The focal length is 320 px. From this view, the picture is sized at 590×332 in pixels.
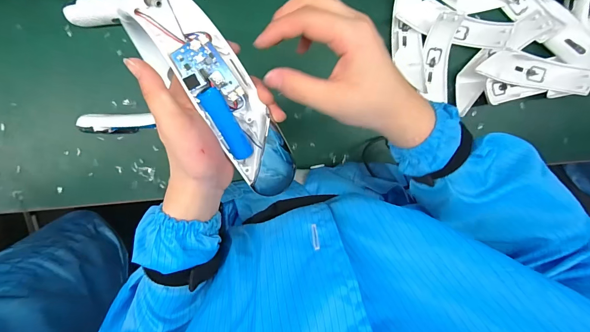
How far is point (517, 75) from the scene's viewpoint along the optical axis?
54.7 centimetres

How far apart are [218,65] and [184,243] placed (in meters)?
0.144

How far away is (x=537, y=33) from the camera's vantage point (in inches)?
20.26

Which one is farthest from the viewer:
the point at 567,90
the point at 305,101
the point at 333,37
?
the point at 567,90

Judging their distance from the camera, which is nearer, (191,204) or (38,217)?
(191,204)

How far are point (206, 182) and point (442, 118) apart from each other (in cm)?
19.6

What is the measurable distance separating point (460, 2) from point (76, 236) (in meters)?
0.825

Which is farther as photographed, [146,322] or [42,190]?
[42,190]

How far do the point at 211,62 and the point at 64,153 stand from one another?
0.443 meters

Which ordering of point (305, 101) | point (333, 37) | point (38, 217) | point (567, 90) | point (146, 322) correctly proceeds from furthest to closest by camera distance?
point (38, 217), point (567, 90), point (146, 322), point (305, 101), point (333, 37)

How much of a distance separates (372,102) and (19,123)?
60.5cm

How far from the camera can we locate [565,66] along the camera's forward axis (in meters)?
0.532

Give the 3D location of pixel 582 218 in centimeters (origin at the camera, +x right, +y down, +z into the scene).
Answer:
(22.3, 4.1, 26.0)

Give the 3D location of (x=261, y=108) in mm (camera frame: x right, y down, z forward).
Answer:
(-29, -49, 277)

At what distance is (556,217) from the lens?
26.1 centimetres

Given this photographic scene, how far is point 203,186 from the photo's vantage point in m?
0.248

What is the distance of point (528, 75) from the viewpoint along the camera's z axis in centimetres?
54.8

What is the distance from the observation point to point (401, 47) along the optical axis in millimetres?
543

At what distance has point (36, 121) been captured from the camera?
1.766 ft

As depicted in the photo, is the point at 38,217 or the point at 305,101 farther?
the point at 38,217

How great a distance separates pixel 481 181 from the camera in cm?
27.7

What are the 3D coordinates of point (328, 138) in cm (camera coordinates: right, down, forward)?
(5.8, -4.7, 55.9)

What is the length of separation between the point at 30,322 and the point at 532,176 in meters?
0.640
